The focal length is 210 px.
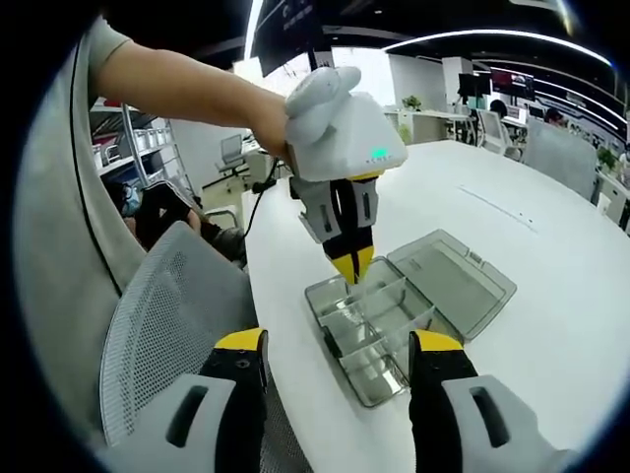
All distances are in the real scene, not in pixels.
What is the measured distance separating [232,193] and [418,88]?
529.7 cm

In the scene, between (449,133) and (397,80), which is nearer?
(449,133)

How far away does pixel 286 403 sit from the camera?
6.87 inches

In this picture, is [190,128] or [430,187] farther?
[190,128]

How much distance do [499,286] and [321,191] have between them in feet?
0.844

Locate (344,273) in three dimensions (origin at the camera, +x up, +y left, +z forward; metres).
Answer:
(-0.035, -0.014, 0.214)

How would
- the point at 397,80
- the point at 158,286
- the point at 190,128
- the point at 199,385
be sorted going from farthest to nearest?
1. the point at 397,80
2. the point at 190,128
3. the point at 158,286
4. the point at 199,385

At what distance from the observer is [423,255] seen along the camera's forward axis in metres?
0.285

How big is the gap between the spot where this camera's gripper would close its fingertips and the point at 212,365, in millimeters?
87

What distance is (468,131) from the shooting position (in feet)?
9.737

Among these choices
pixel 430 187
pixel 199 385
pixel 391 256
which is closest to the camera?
pixel 199 385

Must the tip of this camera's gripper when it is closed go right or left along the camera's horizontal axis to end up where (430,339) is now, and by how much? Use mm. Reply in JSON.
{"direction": "right", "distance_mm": 38}

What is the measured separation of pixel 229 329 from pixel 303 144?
0.268m

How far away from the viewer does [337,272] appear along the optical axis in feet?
1.085

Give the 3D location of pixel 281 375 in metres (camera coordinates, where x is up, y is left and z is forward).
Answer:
(-0.162, 0.058, 0.204)

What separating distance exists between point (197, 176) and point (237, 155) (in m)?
1.227

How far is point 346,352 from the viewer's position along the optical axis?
219 millimetres

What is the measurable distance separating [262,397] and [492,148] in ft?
8.426

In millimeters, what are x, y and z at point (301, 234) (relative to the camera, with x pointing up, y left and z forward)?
(13, 60, 440)

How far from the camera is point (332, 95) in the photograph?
0.289ft

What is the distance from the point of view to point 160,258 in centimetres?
20.8

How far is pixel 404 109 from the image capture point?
347.9 centimetres

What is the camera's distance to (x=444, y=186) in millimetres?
520

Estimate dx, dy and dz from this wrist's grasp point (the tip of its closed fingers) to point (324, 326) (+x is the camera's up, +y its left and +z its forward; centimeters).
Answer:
(-3.7, 1.7, 8.0)

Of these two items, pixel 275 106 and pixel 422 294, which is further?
pixel 422 294

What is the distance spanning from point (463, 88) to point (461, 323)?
441.4cm

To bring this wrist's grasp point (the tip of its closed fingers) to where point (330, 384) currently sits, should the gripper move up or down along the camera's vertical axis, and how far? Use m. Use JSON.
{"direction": "down", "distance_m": 0.105}
